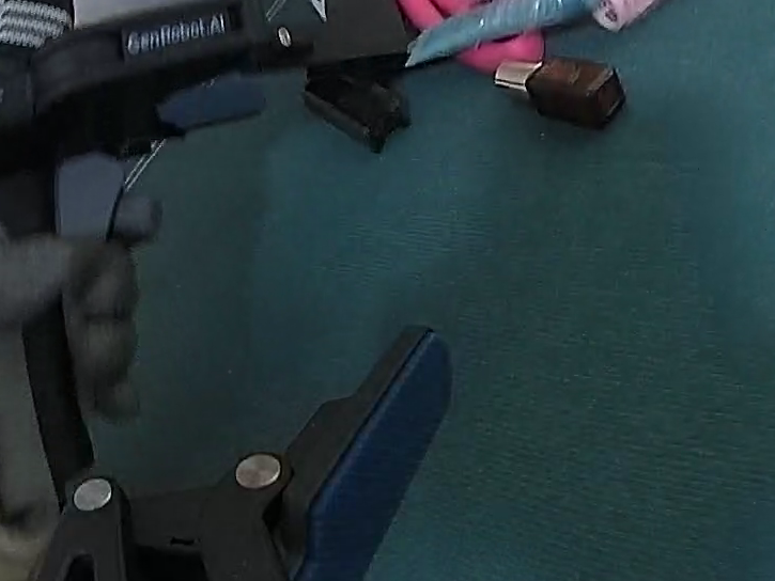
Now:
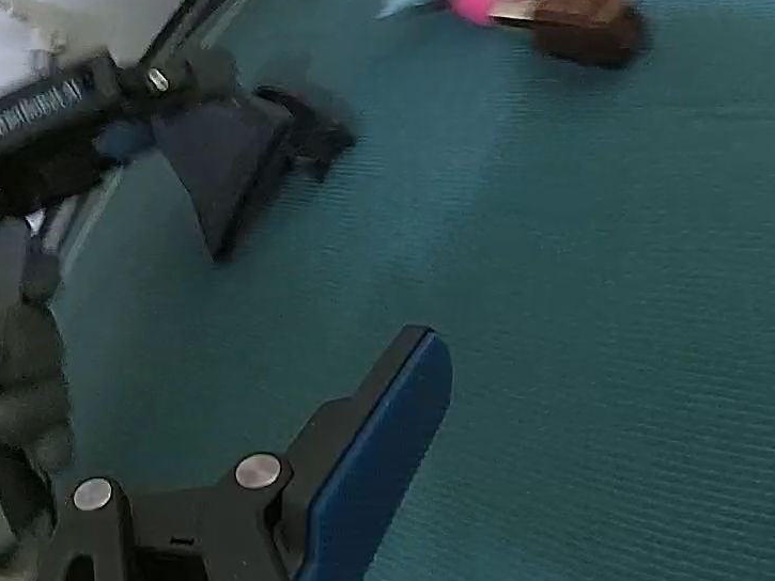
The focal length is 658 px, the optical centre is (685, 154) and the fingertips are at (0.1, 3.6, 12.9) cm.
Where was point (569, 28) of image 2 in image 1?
[557, 91]
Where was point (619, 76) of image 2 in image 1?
[598, 135]
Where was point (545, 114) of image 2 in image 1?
[536, 163]
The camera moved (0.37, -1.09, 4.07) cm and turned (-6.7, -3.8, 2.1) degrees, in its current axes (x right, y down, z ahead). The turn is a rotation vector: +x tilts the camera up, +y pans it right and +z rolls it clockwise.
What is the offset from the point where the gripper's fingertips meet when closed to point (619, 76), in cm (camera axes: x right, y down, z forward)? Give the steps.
Same point in image 1: (598, 135)
Lens distortion: small
With the camera's turn undone = (598, 135) rotated by (6.7, 3.8, -2.1) degrees = (639, 60)
Disparity in x = 639 - 619 = 20 px
Pixels from centre = 639 - 685 = -46 px
Depth = (focal length · move right - pixels from centre · move ahead) / disparity = (658 · 0.37 - (-46) · 4.07) / 20 = (243.46 - (-187.22)) / 20 = 430.68 / 20 = 21.5 cm
Right of the camera = (x - centre x) · depth / focal length = (619 - 685) · 21.5 / 658 = -2.2 cm
Down from the camera = (y - centre y) · depth / focal length = (76 - 154) · 21.5 / 658 = -2.5 cm
From the fingertips = (right, down, depth) - fingertips = (-2.2, -2.5, 21.5) - (0.1, 3.6, 12.9) = (-2.3, -6.1, 8.6) cm
Between the fingers? no
